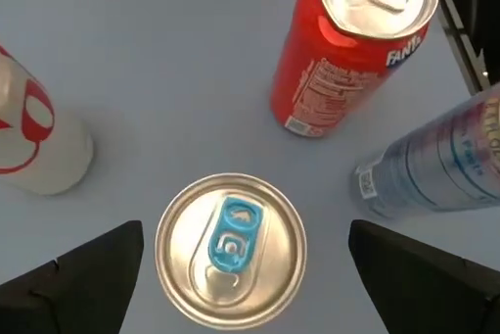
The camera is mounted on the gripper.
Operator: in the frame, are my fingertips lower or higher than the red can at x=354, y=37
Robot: The fingertips are lower in the frame.
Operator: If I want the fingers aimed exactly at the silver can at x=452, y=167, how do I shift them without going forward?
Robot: Pointing the fingers straight at the silver can at x=452, y=167 calls for a shift of 0.10 m to the right and 0.01 m up.
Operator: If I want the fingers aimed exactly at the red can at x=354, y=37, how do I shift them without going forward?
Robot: Pointing the fingers straight at the red can at x=354, y=37 calls for a shift of 0.05 m to the right and 0.07 m up.
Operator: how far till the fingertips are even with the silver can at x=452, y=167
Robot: In the gripper's forward direction, the gap from the tips to the silver can at x=452, y=167 measures 0.04 m.
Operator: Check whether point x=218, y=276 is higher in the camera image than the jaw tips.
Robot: No.
